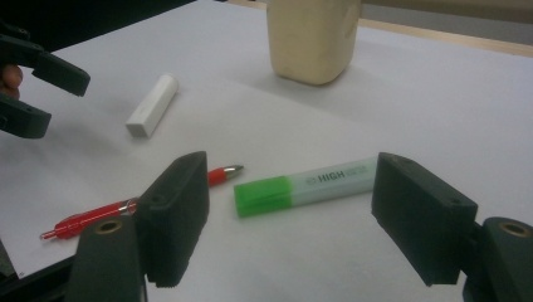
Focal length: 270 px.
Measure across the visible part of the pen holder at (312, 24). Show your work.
Physical size ~ 9.5 cm
Edges: (269, 42), (353, 42)
Size in the image = 353 - 269 = 84 px
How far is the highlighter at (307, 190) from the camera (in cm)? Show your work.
Physical size ~ 2.1 cm
Edges: (304, 173), (310, 202)
Size in the image = sqrt((310 - 304)**2 + (202 - 173)**2) = 30 px
Distance from the camera = focal length * physical size / size in the image = 270 * 2.1 / 30 = 18.9 cm
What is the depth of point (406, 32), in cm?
46.3
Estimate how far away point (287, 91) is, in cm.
31.7
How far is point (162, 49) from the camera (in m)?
0.43
